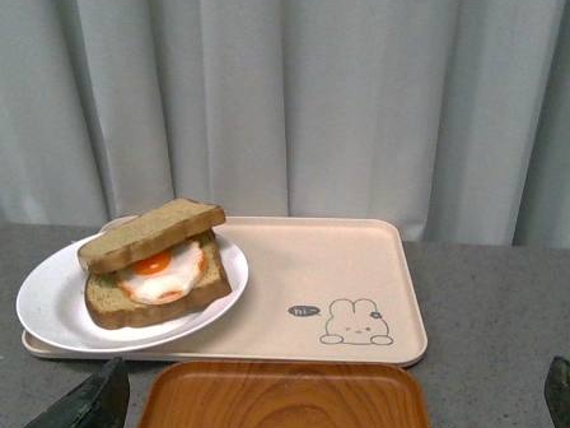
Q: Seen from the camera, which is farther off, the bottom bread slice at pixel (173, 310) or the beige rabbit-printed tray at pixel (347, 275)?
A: the beige rabbit-printed tray
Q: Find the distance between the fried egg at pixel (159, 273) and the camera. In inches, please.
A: roughly 19.6 inches
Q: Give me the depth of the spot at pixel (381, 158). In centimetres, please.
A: roughly 60.8 centimetres
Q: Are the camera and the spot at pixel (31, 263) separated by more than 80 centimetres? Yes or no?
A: no
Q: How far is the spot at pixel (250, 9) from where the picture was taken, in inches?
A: roughly 21.1 inches
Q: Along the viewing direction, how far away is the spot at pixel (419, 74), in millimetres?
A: roughly 559 millimetres
